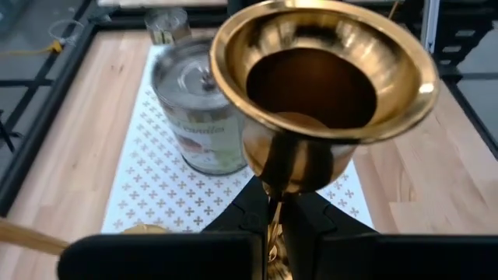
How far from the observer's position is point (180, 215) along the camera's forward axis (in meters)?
0.205

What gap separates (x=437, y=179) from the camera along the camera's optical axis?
0.375m

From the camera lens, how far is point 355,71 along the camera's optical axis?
8.2 centimetres

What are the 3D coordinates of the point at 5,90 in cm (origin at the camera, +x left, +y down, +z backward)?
(164.0, -34.9, -167.0)

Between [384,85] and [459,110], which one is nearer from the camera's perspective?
[384,85]

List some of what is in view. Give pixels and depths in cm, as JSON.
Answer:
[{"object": "gold candle stick holder", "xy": [323, 78], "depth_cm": 8.6}]

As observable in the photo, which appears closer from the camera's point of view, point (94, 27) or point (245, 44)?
point (245, 44)

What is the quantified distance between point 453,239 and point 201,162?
0.186m

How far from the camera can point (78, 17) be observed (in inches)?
85.78

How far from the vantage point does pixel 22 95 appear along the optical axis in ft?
5.388

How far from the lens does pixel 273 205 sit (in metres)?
0.090

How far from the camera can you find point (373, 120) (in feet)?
0.241

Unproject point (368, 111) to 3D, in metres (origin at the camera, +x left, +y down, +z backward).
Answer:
(-0.036, -0.010, -0.077)

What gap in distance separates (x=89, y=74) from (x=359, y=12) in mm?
558

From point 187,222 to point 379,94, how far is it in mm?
174

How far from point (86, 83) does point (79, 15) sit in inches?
91.42

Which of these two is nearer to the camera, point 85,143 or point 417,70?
point 417,70

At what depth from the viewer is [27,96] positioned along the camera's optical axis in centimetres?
163.8
